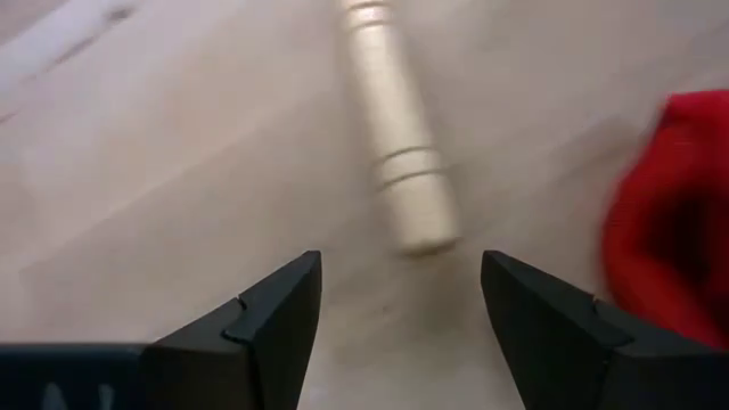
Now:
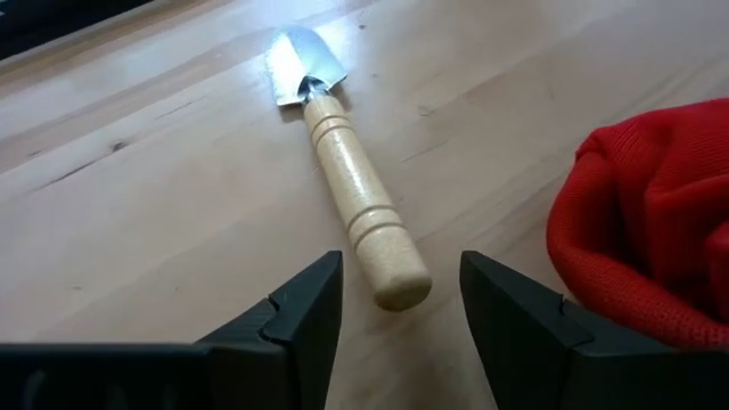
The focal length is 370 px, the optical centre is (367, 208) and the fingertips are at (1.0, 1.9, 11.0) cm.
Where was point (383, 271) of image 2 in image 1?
[408, 227]
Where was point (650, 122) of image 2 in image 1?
out of view
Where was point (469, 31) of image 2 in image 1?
out of view
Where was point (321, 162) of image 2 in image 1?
[353, 67]
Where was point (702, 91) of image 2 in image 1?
out of view
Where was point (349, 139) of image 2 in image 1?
[388, 44]
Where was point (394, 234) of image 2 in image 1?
[425, 187]
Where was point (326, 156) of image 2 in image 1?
[357, 63]
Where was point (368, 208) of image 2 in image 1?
[399, 151]
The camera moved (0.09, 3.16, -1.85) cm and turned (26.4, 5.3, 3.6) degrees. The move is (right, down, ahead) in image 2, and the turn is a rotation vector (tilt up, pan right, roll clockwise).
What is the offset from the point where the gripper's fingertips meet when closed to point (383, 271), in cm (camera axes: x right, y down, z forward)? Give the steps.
Match in image 1: (408, 227)
Lens distortion: small
With the camera's turn undone = (408, 227) rotated by (-26.4, -5.3, -3.6) degrees = (384, 413)
Parallax in y = 413 - 271 = 142 px
Pixels from centre = 413 - 208 = 205 px
Depth = (focal length · move down - pixels from centre · move ahead) / parallax = (370 · 3.16 - 205 · (-1.85)) / 142 = (1169.2 - (-379.25)) / 142 = 1548.45 / 142 = 10.9 cm
Right of the camera = (x - centre x) · depth / focal length = (383 - 367) · 10.9 / 370 = 0.5 cm
Down from the camera = (y - centre y) · depth / focal length = (271 - 208) · 10.9 / 370 = 1.9 cm
Offset = (right, down, depth) - fingertips = (0.5, 1.9, 10.9) - (1.0, 1.9, 11.0) = (-0.5, 0.0, -0.1) cm
Between the fingers? yes
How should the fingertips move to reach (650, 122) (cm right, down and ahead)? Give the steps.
Match in image 1: out of view, so can't triangulate
Depth by eye ≈ 9.1 cm
Right of the camera = (x - centre x) · depth / focal length = (650 - 367) · 9.1 / 370 = 7.0 cm
Down from the camera = (y - centre y) · depth / focal length = (122 - 208) · 9.1 / 370 = -2.1 cm
Offset = (right, down, depth) - fingertips = (7.0, -2.1, 9.1) - (1.0, 1.9, 11.0) = (6.0, -4.0, -1.9) cm
Between the fingers? no
